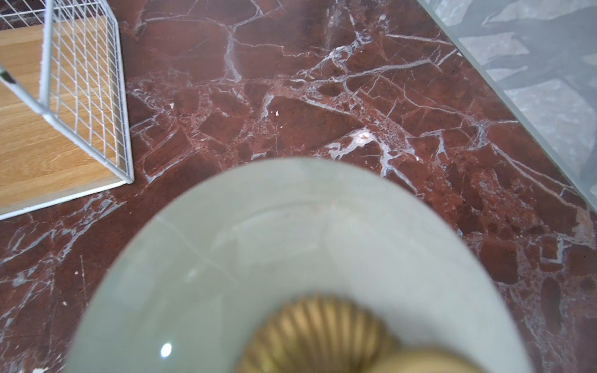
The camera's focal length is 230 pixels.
The camera is separated from the spot at pixel (x=392, y=95) by two hundred fifty-seven millimetres.
From the lens, the spot at pixel (x=456, y=210) is about two hundred nine millimetres away.
The spot at pixel (x=141, y=7) appears at a camera distance of two hundred seventy millimetres.
In this image, the depth of the spot at pixel (x=555, y=293) is roughly one hundred eighty-nine millimetres.
Out of the spot at pixel (x=35, y=165) and the spot at pixel (x=476, y=169), the one further from the camera is the spot at pixel (x=476, y=169).
The camera sees the spot at pixel (x=485, y=196) at a depth of two hundred eighteen millimetres.
The actual distance between the spot at pixel (x=141, y=7) and the spot at pixel (x=35, y=165) is close to two hundred nine millimetres.
